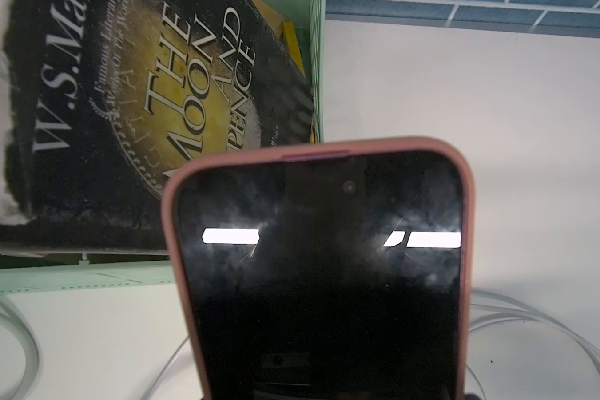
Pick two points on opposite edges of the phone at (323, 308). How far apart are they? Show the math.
True size ≈ 6.7 cm
Edge pixels: (183, 310), (467, 307)
Size in pixels = √((467 − 183)² + (310 − 307)²) = 284 px
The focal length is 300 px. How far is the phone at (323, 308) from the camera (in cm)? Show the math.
Depth = focal length × true size / size in pixels = 300 × 6.7 / 284 = 7.1 cm
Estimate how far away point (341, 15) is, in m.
0.369
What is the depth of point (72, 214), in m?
0.107
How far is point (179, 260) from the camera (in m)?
0.068
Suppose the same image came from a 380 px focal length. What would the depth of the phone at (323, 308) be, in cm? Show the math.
Depth = focal length × true size / size in pixels = 380 × 6.7 / 284 = 9.0 cm
